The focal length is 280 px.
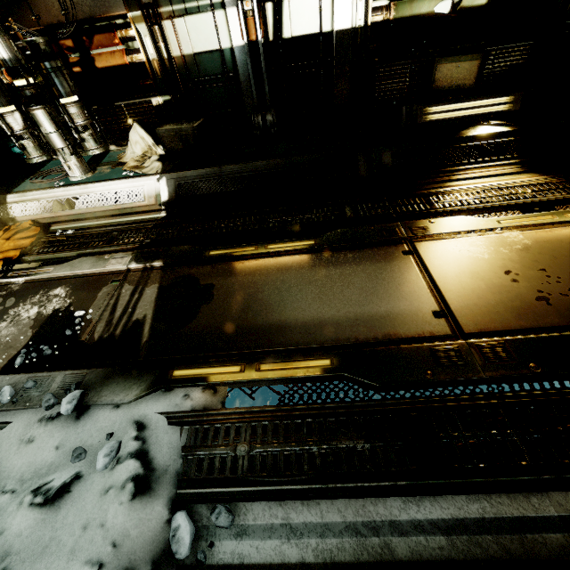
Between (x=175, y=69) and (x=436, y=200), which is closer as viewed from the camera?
(x=436, y=200)

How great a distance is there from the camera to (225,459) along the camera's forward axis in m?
1.99

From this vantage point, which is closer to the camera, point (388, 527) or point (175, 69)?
point (388, 527)

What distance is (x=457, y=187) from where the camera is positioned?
423 centimetres

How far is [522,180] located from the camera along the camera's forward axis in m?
4.15

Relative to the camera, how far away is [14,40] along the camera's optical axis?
4.05 metres

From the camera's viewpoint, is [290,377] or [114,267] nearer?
[290,377]

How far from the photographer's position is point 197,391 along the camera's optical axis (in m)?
2.38

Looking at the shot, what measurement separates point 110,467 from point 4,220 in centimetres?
556

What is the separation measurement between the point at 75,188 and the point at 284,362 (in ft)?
16.7

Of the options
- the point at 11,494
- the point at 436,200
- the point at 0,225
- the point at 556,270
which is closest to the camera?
the point at 11,494

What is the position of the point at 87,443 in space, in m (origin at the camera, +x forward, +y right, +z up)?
(2.11, -1.46, -1.17)

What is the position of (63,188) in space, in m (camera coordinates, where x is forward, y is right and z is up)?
(5.02, -3.90, 1.70)

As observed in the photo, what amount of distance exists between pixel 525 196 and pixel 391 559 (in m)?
4.44

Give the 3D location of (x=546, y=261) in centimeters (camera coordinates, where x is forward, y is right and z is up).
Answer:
(295, 270, 24)

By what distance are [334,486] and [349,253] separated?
2.38 meters

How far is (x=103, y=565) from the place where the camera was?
1.50m

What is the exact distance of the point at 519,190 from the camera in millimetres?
3939

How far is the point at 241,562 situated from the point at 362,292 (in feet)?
7.42

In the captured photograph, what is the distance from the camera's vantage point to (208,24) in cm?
493

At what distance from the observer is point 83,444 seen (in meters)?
2.10

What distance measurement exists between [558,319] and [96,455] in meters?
3.82

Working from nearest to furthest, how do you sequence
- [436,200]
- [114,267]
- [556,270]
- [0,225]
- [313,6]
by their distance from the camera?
[556,270], [114,267], [436,200], [313,6], [0,225]
